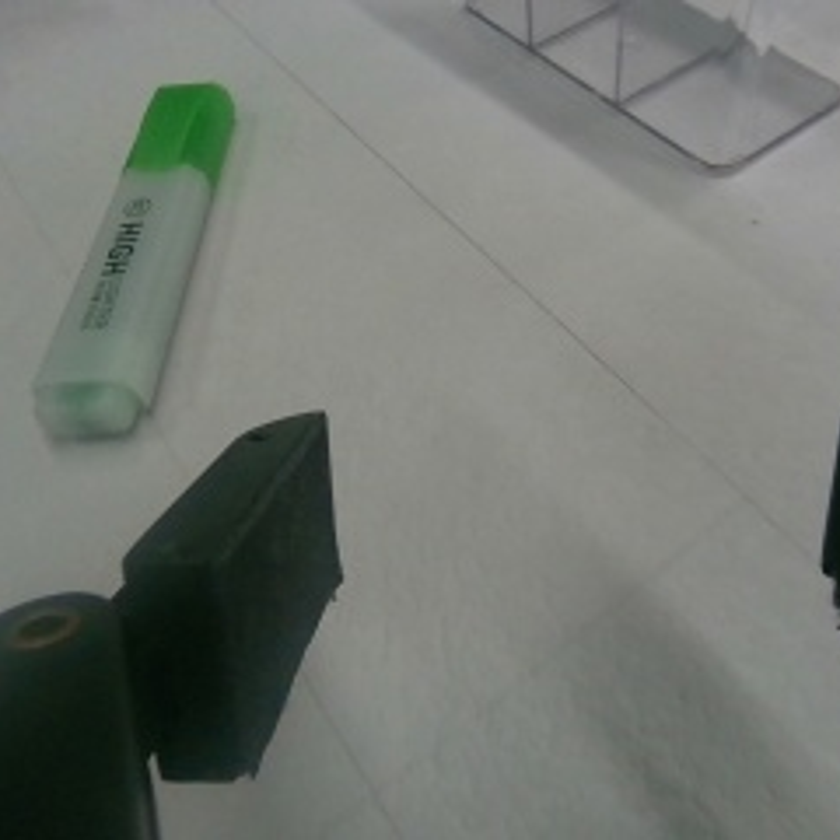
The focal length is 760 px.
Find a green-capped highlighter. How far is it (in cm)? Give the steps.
Location: (110, 344)
Edges: (95, 243), (186, 281)
Apparent size = sqrt((186 - 95)^2 + (281 - 243)^2) = 99 px
Actual size: about 2.4 cm
Depth = focal length * actual size / apparent size = 760 * 2.4 / 99 = 18.4 cm
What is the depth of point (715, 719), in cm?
14.0
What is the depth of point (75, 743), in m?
0.052
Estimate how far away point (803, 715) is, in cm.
13.9
